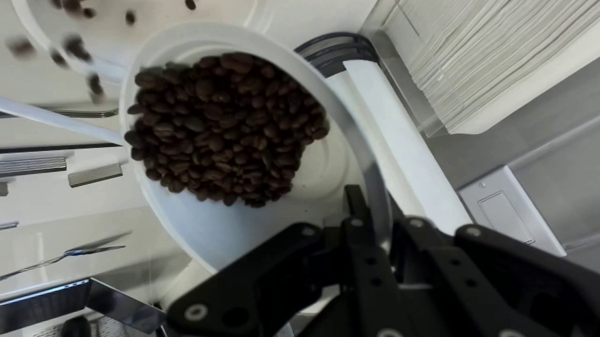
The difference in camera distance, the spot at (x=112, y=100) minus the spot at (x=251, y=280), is 25.9cm.
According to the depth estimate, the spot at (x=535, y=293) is 10.1cm from the camera.
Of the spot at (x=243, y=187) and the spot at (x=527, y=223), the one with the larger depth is the spot at (x=527, y=223).
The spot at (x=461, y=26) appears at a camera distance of 31.6cm.
